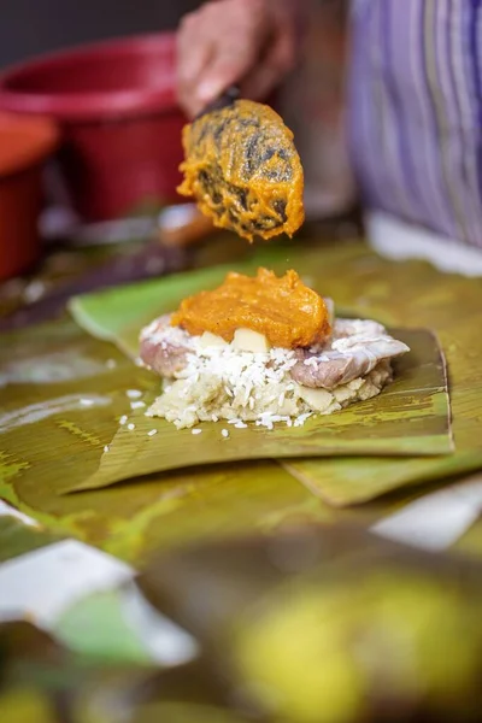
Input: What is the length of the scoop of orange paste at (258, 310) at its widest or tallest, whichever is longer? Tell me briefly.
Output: I'd put the scoop of orange paste at (258, 310) at 8.2 centimetres.
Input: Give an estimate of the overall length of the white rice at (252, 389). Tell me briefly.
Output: Around 12.7 centimetres long.
